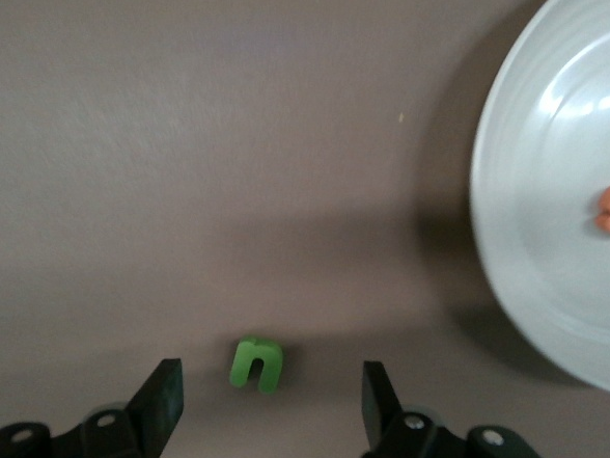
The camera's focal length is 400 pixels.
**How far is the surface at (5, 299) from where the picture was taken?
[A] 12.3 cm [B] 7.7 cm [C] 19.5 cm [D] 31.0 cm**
[C]

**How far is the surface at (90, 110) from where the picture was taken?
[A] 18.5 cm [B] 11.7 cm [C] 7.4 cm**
[A]

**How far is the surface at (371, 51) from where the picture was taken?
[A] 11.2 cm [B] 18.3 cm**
[B]

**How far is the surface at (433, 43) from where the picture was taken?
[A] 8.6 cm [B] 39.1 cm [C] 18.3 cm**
[C]

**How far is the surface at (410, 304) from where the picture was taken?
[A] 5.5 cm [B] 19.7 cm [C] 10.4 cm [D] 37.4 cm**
[B]

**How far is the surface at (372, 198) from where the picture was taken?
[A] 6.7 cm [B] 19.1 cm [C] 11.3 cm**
[B]

